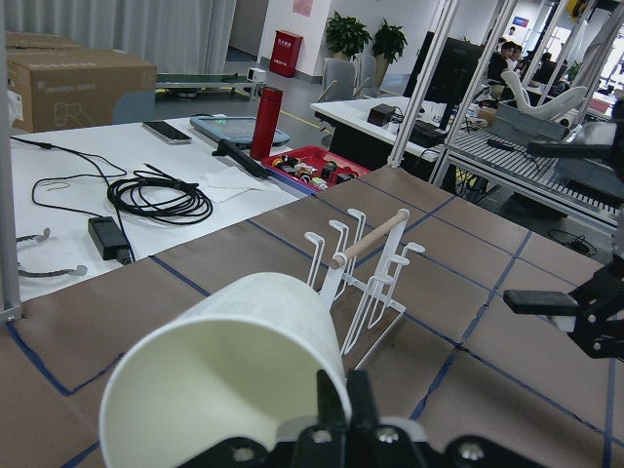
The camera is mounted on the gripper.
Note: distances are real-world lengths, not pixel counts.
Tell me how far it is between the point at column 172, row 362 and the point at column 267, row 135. ~125.9 cm
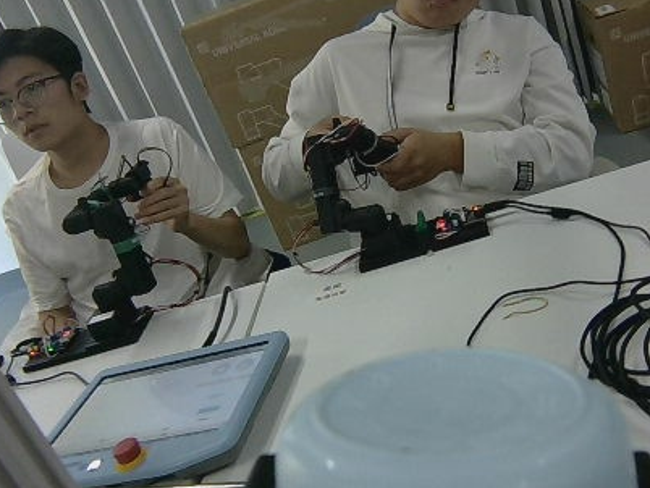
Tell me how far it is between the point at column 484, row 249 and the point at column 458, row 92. ~43.6 cm
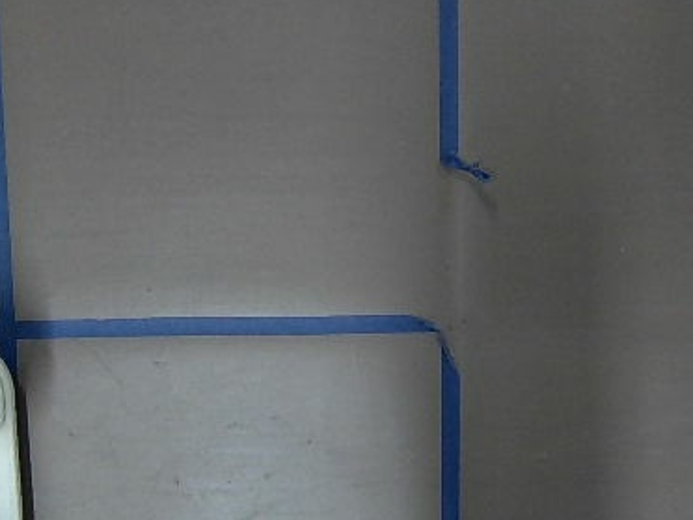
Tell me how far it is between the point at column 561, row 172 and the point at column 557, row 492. ~17.5 cm
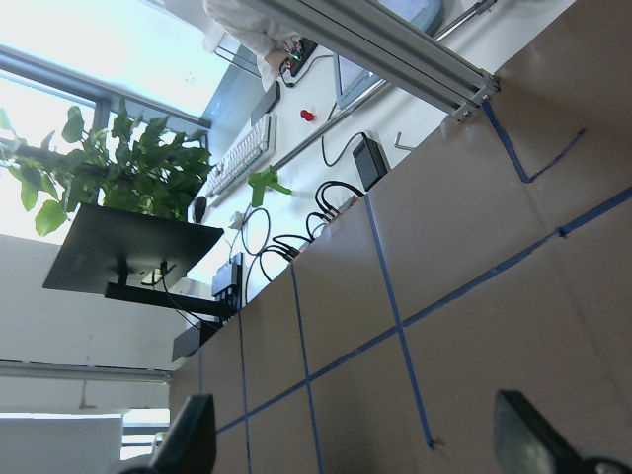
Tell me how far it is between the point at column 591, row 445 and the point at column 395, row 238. ~35.8 cm
